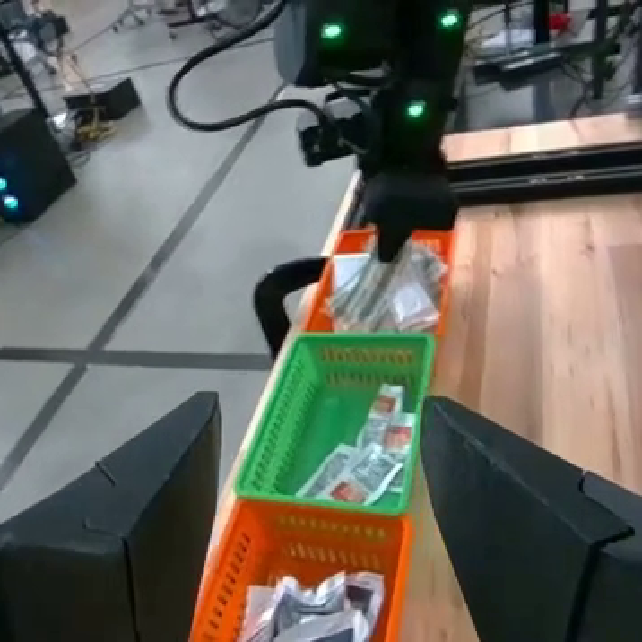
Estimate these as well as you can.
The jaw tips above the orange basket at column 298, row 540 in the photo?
Yes
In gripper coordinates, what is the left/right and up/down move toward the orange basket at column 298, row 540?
Right 1 millimeter, then down 200 millimeters
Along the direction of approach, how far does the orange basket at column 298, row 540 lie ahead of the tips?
About 207 millimeters
